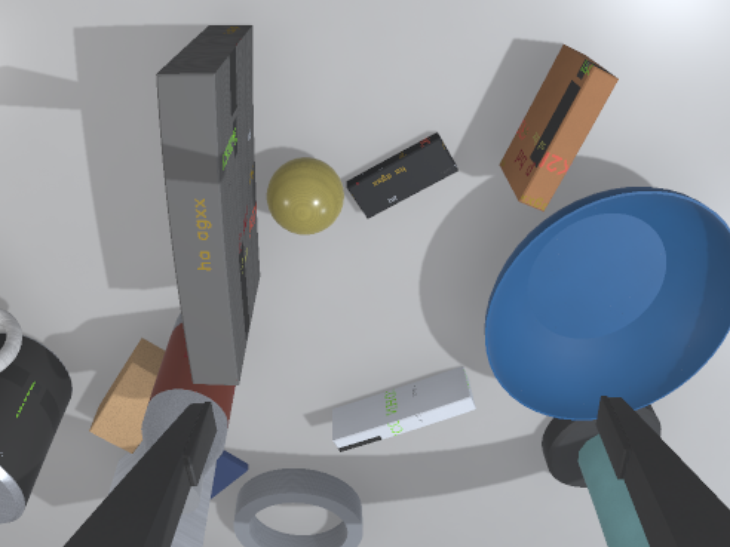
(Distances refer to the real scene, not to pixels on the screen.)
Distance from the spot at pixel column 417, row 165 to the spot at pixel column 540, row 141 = 6.6 cm
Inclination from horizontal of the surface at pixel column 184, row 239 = 0 degrees
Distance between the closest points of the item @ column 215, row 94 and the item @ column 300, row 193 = 0.8 cm
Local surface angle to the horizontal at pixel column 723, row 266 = 60 degrees
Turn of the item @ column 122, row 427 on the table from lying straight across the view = 53 degrees
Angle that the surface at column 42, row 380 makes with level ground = 90 degrees
